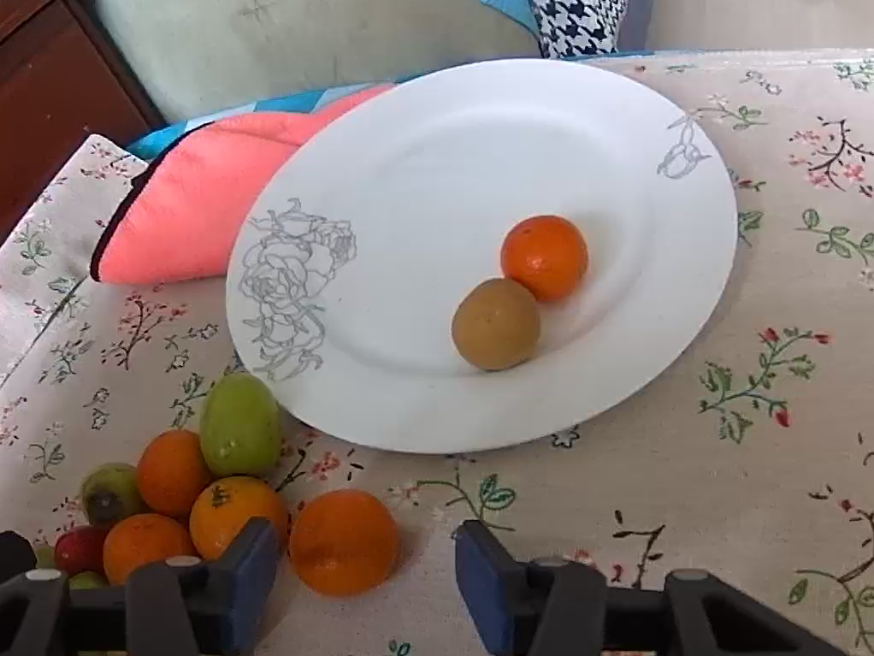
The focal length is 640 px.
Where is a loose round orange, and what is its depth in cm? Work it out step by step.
Pixel: (342, 542)
Opposite edges: (292, 565), (395, 521)
Apparent span = sqrt((395 - 292)**2 + (565 - 521)**2) = 112 px
Actual span ~ 3.2 cm
Distance from the camera = focal length * actual span / apparent span = 640 * 3.2 / 112 = 18.3 cm
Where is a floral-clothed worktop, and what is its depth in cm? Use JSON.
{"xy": [796, 494], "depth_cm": 14.7}
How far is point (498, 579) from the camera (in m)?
0.096
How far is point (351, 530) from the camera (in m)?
0.172
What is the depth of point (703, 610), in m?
0.073
